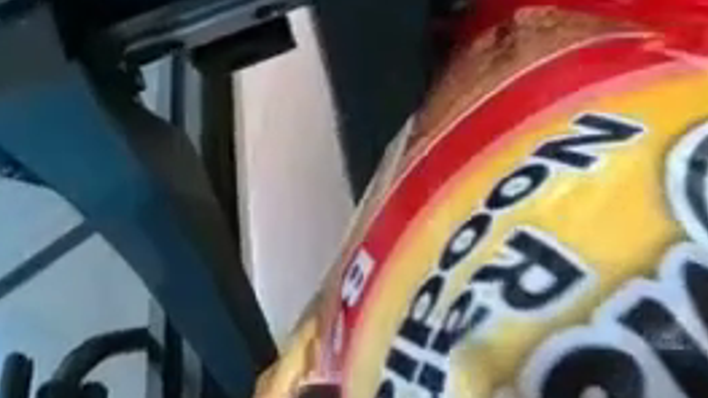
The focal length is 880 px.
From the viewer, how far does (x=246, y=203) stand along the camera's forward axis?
23.7cm

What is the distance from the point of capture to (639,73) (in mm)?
83

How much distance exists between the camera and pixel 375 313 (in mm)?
85

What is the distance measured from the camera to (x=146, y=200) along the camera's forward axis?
14.1 centimetres

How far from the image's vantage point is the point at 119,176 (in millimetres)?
140

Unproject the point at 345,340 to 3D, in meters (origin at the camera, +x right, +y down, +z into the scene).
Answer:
(-0.001, 0.015, 0.092)

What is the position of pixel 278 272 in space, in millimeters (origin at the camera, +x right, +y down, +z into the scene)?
(-18, 18, 212)

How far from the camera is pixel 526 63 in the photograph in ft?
0.327

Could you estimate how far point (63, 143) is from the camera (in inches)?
5.50

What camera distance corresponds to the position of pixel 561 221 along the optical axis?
7.3 centimetres

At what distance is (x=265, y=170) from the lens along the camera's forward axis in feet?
0.784
